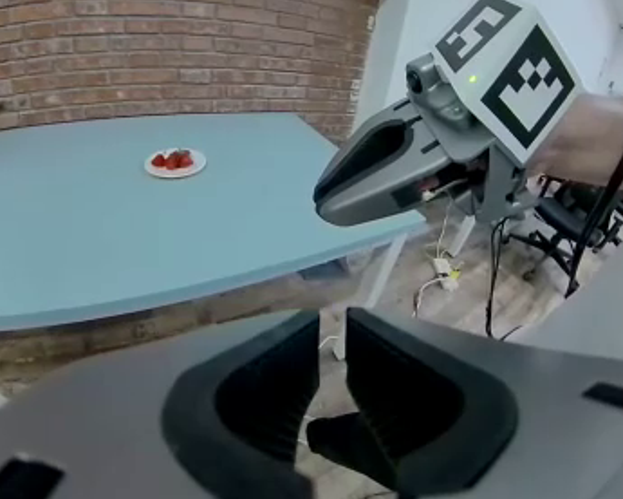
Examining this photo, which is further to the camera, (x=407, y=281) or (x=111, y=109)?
(x=407, y=281)

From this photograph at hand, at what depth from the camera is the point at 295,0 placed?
29.15 inches

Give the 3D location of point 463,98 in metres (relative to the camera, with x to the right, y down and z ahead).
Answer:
(0.074, -0.070, 0.106)

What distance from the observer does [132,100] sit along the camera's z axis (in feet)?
2.513

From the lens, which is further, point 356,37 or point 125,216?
point 356,37

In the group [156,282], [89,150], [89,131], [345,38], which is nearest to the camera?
[156,282]

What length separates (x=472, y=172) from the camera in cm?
15.0

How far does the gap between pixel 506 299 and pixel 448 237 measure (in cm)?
56.6

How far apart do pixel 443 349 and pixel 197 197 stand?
1.868 feet

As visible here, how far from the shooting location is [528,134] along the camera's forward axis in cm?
11.6

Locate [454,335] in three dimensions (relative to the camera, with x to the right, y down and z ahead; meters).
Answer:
(0.047, 0.031, 0.086)

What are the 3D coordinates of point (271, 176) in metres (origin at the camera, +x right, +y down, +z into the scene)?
(-0.102, -0.182, 0.667)

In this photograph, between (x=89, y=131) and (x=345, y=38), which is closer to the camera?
(x=89, y=131)

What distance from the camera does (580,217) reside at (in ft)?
4.494

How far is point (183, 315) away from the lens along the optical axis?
1.144m

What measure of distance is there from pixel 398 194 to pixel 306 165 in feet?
2.011

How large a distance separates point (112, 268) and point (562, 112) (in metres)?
0.549

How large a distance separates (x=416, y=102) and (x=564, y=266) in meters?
2.120

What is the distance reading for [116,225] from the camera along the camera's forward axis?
452mm

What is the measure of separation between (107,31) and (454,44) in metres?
1.024

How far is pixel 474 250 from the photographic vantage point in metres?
1.720

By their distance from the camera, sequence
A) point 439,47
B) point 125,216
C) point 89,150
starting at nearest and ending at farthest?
point 439,47 → point 125,216 → point 89,150

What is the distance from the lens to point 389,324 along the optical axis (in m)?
0.098
